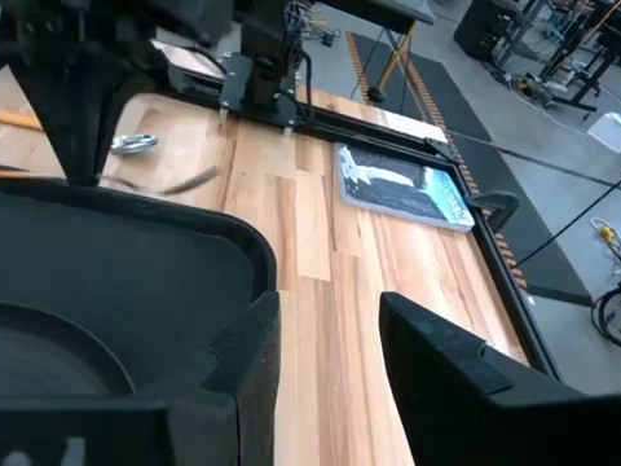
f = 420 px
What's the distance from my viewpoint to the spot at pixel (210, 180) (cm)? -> roughly 54.1 centimeters
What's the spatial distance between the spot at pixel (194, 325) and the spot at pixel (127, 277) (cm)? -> roughly 8.2 centimeters
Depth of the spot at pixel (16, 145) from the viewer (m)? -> roughly 0.469 meters
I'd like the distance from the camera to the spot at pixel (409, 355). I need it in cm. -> roughly 8.4 centimeters
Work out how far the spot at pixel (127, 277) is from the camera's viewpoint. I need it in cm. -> roughly 39.8 centimeters
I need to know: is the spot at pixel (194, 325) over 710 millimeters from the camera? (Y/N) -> N
